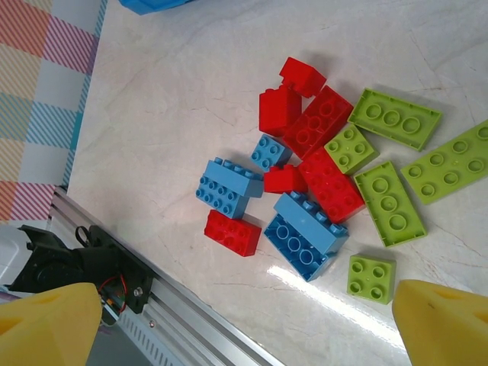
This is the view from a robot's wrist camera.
Operator: To push the narrower lime brick @ (351, 152) toward the lime green brick @ (456, 164), which side of the narrower lime brick @ (351, 152) does my hand go on, right or left, from the camera's view?
Robot: Left
Operator: Which appears later when sweeping across the photo from right to left, the large blue brick @ (300, 213) or the lime green brick @ (456, 164)?
Robot: The large blue brick
Operator: Sideways bump of the large blue brick @ (300, 213) with the gripper: leading edge is left or right, camera view?
Robot: Right
